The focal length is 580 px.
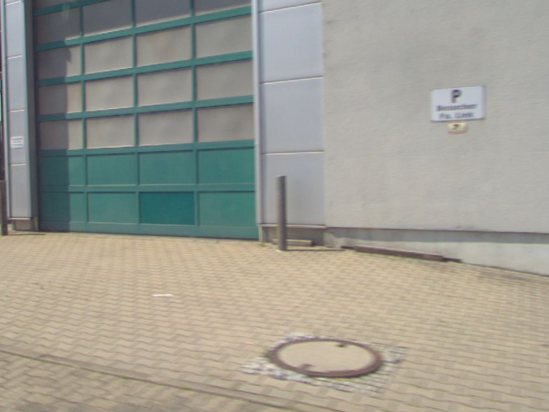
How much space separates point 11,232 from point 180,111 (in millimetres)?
4217

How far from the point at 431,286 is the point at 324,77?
3.20 m

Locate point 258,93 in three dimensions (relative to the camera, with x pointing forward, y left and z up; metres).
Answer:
(8.55, 0.25, 1.59)

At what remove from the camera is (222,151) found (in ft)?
30.0

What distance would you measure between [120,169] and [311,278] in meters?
4.65

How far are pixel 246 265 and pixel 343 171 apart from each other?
6.38ft

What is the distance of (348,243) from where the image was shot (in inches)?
325

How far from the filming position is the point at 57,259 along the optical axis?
7.90m

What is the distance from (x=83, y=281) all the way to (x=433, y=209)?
447cm

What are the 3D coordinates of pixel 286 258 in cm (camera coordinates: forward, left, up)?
(774, -14, -65)

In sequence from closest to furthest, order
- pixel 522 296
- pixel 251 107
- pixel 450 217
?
pixel 522 296
pixel 450 217
pixel 251 107

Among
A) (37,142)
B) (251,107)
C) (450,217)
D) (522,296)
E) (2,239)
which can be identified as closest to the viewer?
(522,296)

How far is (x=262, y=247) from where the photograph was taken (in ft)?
27.7

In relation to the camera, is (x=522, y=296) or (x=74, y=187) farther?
(x=74, y=187)

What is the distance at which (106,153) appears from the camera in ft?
32.7

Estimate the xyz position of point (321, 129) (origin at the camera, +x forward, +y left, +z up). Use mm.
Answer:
(8287, -626, 1031)

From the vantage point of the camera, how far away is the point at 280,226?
813 centimetres

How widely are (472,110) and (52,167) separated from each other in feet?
23.8

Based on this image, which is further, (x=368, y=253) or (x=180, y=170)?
(x=180, y=170)

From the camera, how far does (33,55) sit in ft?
34.0

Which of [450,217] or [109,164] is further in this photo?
[109,164]

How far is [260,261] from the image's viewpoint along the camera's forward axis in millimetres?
7651

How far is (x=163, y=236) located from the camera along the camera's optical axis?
9.56 m
